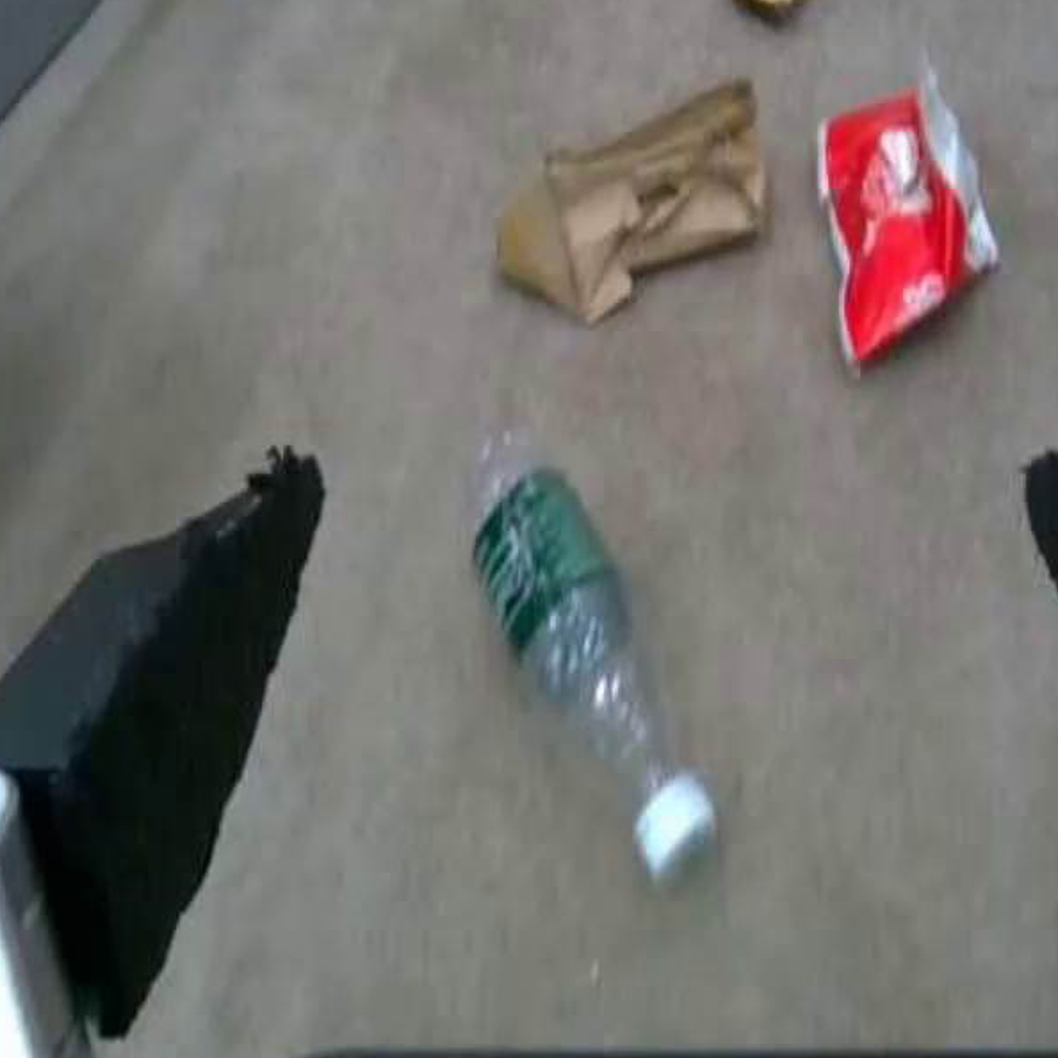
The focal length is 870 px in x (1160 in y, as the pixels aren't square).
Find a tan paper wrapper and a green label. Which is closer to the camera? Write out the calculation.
Tan paper wrapper: pixel (672, 191), depth ≈ 55.1 cm
Green label: pixel (535, 547), depth ≈ 39.8 cm
Comparison: 39.8 < 55.1
Closer to the camera: green label
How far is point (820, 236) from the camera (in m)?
0.546
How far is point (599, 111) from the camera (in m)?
0.664
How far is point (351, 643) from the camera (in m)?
0.476
